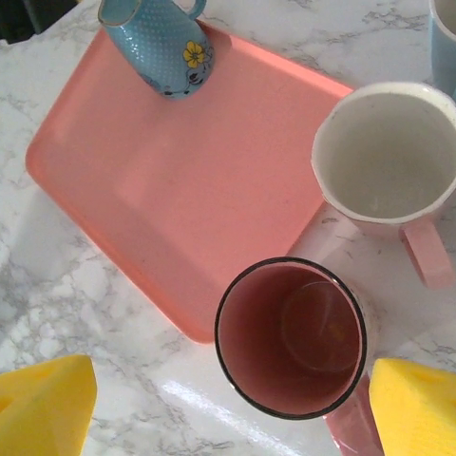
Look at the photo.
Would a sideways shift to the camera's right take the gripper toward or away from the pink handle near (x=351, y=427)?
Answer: Toward
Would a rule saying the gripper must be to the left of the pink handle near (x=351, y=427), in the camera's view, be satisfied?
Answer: Yes
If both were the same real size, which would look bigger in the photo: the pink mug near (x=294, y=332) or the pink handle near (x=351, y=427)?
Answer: The pink handle
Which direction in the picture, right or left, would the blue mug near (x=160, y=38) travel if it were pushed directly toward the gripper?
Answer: Right
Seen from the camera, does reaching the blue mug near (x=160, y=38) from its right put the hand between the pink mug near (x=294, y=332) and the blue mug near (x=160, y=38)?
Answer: Yes
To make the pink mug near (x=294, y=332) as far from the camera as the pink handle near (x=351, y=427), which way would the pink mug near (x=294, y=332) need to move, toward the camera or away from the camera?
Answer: Toward the camera
